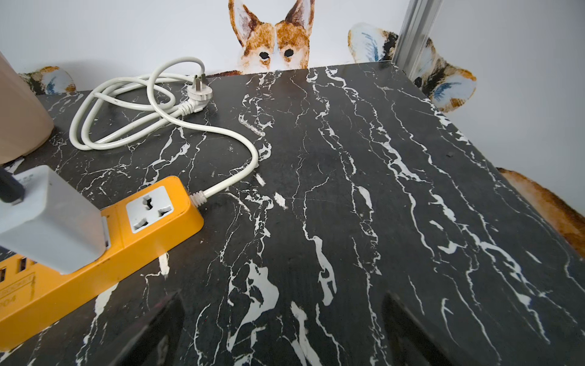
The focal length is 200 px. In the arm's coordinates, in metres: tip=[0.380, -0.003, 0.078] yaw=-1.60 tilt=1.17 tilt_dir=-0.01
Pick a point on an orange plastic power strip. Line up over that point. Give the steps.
Orange plastic power strip: pixel (41, 294)
Going straight down, the gripper lands at: (289, 327)
Offset right in the picture ≈ -0.167 m
Offset up in the picture ≈ 0.013 m
Picture right, in the arm's axes = (cos(yaw), sin(yaw)) = (cos(-1.60), sin(-1.60)) = (-0.029, -1.000)
Picture up, in the arm's axes = (-sin(yaw), cos(yaw)) = (1.000, -0.029)
Move = offset right × picture right + offset up × picture up = -0.167 × (-0.029, -1.000) + 0.013 × (1.000, -0.029) = (0.018, 0.167) m
Target = tip + move = (0.380, -0.003) + (0.018, 0.167) = (0.398, 0.164) m
Length of the move = √(0.018² + 0.167²) = 0.168 m
Lined up to begin with (within 0.02 m)? 0.168 ≥ 0.02, so no
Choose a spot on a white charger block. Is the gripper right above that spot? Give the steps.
White charger block: pixel (51, 227)
Going straight down, the gripper lands at: (289, 327)
Offset right in the picture ≈ -0.137 m
Offset up in the picture ≈ 0.036 m
Picture right, in the arm's axes = (cos(yaw), sin(yaw)) = (cos(-1.60), sin(-1.60)) = (-0.029, -1.000)
Picture up, in the arm's axes = (-sin(yaw), cos(yaw)) = (1.000, -0.029)
Move = offset right × picture right + offset up × picture up = -0.137 × (-0.029, -1.000) + 0.036 × (1.000, -0.029) = (0.040, 0.136) m
Target = tip + move = (0.380, -0.003) + (0.040, 0.136) = (0.420, 0.133) m
Length of the move = √(0.040² + 0.136²) = 0.142 m
Lined up (within 0.02 m)? 0.142 ≥ 0.02, so no
